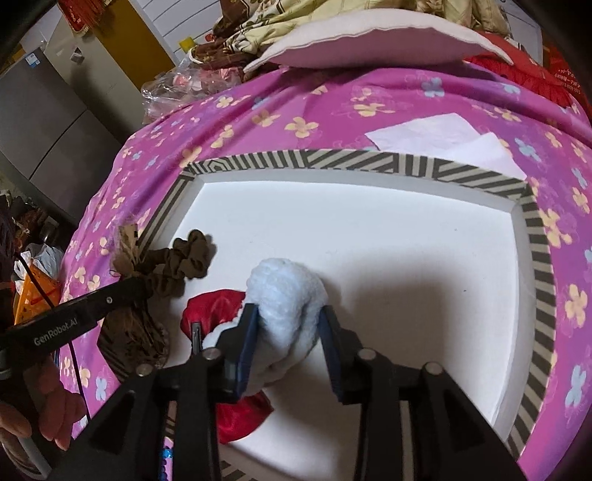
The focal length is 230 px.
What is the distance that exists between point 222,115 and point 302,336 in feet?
1.21

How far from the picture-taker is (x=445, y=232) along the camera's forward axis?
5.09 inches

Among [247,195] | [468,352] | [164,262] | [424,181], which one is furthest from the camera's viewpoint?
[247,195]

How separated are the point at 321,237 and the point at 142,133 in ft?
2.47

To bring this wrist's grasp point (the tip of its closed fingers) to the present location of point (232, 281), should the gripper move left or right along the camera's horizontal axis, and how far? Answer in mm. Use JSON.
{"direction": "left", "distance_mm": 44}

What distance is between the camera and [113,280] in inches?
10.07

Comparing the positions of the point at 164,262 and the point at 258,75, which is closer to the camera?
the point at 164,262

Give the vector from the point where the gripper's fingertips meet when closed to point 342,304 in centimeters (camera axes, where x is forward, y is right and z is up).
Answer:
(0.8, 3.4, 0.4)

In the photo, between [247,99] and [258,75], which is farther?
[258,75]

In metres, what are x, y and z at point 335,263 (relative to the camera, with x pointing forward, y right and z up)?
(0.151, 0.034, -0.007)

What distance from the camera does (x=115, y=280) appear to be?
9.91 inches

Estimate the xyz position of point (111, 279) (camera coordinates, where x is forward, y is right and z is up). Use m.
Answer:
(0.259, -0.256, -0.039)

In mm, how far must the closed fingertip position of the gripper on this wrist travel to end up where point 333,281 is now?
38

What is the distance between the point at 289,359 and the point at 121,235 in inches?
7.20

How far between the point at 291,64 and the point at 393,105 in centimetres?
17.8

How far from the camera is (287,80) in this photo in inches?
13.19

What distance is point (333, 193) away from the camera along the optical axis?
0.585 feet

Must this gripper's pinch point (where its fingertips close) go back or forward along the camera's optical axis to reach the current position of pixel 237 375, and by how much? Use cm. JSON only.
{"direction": "back", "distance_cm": 5.6}

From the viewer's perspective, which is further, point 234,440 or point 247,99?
point 247,99

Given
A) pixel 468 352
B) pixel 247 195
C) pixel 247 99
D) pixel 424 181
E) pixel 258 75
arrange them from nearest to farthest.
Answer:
1. pixel 468 352
2. pixel 424 181
3. pixel 247 195
4. pixel 247 99
5. pixel 258 75

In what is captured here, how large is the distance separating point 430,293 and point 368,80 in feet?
0.99

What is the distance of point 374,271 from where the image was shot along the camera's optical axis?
0.14m

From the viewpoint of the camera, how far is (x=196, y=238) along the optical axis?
0.19 meters

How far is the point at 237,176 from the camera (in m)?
0.22

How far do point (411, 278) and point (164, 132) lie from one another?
642 mm

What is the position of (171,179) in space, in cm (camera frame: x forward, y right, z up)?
(30.8, -17.7, 11.4)

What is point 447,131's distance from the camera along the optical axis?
0.17m
